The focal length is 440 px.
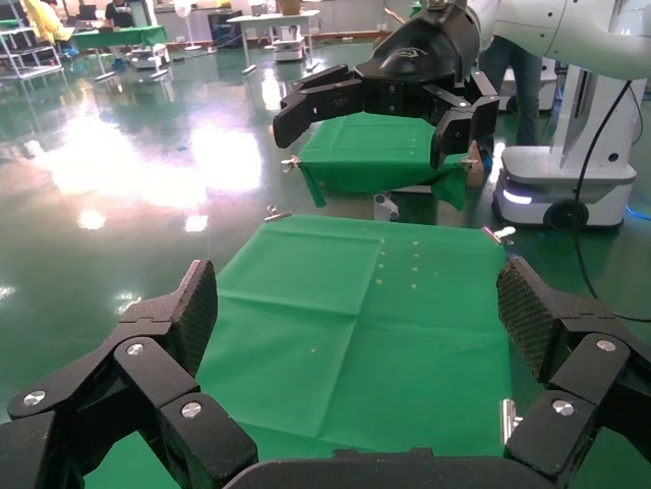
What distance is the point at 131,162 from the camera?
3390 millimetres

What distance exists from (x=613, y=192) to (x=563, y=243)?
38.0 centimetres

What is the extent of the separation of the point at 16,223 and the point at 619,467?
3.13m

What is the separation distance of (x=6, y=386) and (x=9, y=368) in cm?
9.8

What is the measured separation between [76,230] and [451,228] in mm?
2283

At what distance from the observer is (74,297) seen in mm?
2053

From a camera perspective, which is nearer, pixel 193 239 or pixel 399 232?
pixel 399 232

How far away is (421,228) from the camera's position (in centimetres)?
111.6

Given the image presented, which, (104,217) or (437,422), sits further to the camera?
(104,217)

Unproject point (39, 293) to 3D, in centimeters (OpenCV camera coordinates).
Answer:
(-135.5, 23.4, 208.4)

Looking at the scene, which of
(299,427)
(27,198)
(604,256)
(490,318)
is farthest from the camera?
(27,198)

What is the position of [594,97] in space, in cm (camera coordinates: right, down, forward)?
(118.5, -64.9, 193.5)

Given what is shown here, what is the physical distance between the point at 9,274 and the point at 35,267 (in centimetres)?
11.5

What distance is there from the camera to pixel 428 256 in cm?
100.9

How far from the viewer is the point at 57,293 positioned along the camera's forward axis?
2083 millimetres

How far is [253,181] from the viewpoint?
3.09 metres

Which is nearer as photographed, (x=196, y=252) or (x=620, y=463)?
(x=620, y=463)

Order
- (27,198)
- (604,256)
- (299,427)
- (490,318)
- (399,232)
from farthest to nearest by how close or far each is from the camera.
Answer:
1. (27,198)
2. (604,256)
3. (399,232)
4. (490,318)
5. (299,427)

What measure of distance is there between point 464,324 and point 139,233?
217.0cm

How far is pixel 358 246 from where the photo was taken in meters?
1.05

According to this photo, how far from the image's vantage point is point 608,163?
209.4cm

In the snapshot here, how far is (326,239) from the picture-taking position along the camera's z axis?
1079 millimetres

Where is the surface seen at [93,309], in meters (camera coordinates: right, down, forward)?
(-1.048, 0.291, 1.988)
